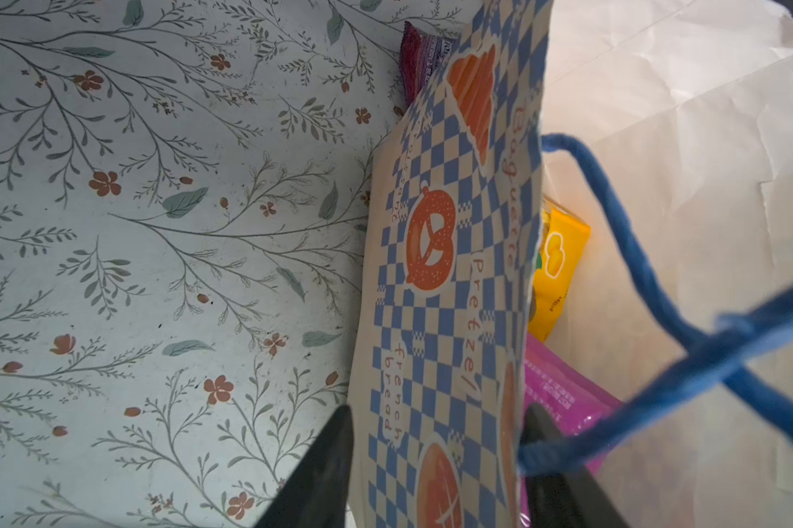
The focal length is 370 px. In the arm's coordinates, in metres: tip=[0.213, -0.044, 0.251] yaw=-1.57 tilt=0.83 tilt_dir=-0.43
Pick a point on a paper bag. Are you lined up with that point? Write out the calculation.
Paper bag: pixel (713, 109)
Where the gripper would land if lowered vertically: (311, 355)
Offset right in the image ≈ 0.178 m
Offset up in the image ≈ 0.131 m
Image right, in the arm's axes = (cos(yaw), sin(yaw)) = (cos(-1.57), sin(-1.57)) = (0.001, -1.000)
Image up, in the arm's axes = (-sin(yaw), cos(yaw)) = (1.000, 0.001)
Move = offset right × image right + offset up × image up = 0.178 × (0.001, -1.000) + 0.131 × (1.000, 0.001) = (0.131, -0.178) m
New position = tip + move = (0.213, -0.044) + (0.131, -0.178) = (0.344, -0.222) m
Length of the move = √(0.131² + (-0.178)²) = 0.221 m
Lined up (within 0.02 m)? 0.221 ≥ 0.02, so no
